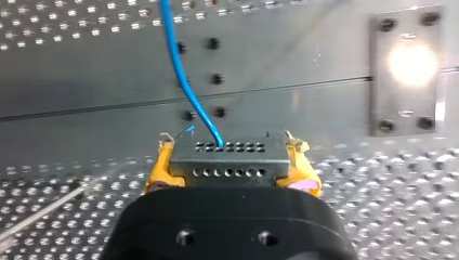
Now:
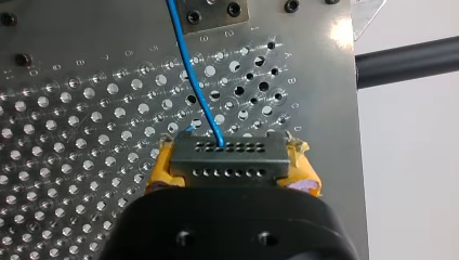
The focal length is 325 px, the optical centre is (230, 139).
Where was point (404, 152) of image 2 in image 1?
out of view
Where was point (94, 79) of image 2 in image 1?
hidden
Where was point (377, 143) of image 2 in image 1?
out of view
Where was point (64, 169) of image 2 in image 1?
hidden
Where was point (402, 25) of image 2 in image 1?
out of view
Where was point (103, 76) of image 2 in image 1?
hidden
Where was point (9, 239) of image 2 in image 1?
out of view
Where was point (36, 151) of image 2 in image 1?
hidden
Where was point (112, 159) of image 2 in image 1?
hidden
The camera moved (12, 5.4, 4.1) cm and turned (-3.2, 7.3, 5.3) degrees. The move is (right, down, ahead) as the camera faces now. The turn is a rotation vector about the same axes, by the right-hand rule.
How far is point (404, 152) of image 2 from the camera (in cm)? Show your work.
Same point in image 1: out of view, so can't triangulate
Estimated depth ≈ 31.6 cm
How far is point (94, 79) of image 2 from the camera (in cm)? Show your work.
Same point in image 1: hidden, so can't triangulate
Estimated depth ≈ 26.7 cm
